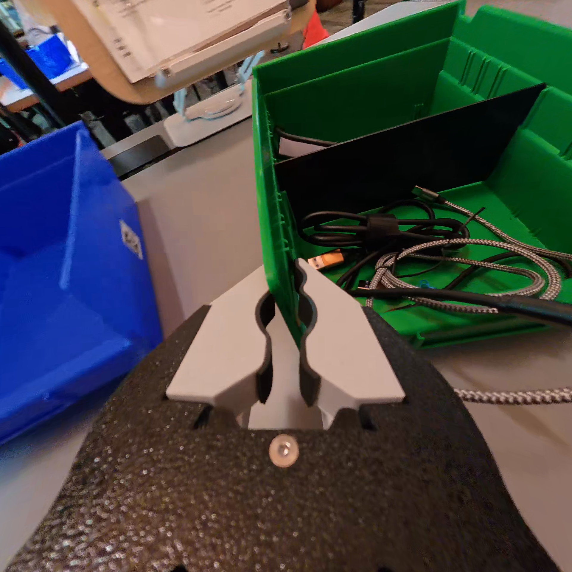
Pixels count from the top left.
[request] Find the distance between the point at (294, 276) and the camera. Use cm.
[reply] 12.4 centimetres.
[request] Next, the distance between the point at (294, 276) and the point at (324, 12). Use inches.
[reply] 203.2 inches.
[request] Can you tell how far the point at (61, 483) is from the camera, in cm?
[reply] 17.0 centimetres.
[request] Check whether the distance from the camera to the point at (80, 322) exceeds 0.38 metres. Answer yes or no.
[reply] No.
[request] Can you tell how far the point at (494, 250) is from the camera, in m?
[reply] 0.192 metres.
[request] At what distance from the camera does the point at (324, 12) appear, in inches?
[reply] 135.4 inches.
